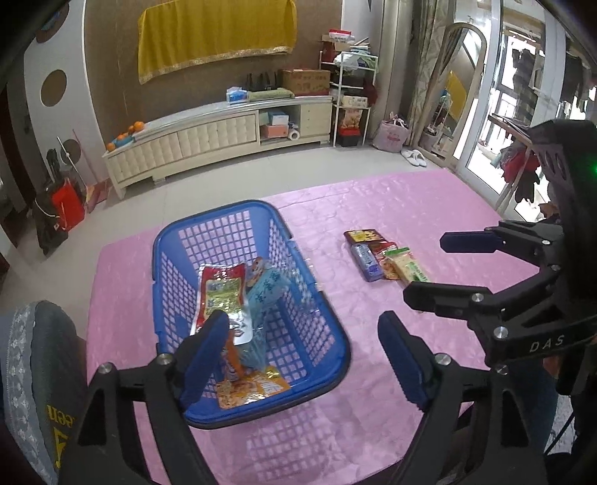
The distance separating the orange packet at pixel [250, 390] and the red-and-yellow packet at pixel [222, 293] is roughly 5.7 inches.
In this image, the depth of the light blue packet at pixel [267, 289] is roughly 11.6 inches.
From the lens, the orange packet at pixel [250, 390] is about 9.4 inches away.
Between the blue basket at pixel [328, 332] and the red-and-yellow packet at pixel [222, 293], the one that comes first in depth is the blue basket.
Looking at the point at [285, 172] and the point at [405, 335], the camera sits closer to the point at [405, 335].
The z-distance from the camera to the point at [292, 293] is 11.8 inches.
Looking through the camera, the point at [367, 251] is about 16.2 inches away.
